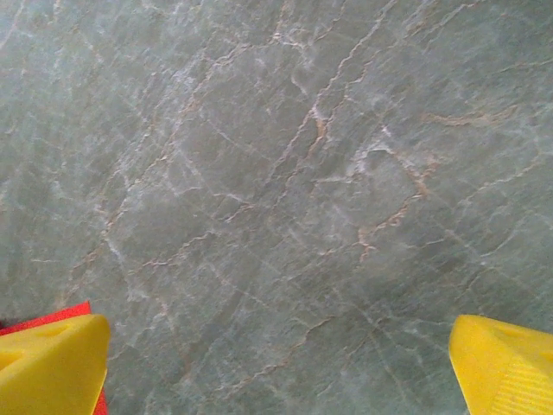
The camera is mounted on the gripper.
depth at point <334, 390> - 137mm
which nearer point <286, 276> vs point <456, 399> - Point <456, 399>
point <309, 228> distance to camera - 147mm
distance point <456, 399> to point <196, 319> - 115mm
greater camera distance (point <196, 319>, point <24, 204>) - Point <24, 204>
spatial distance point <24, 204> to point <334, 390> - 233mm
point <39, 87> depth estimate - 236mm
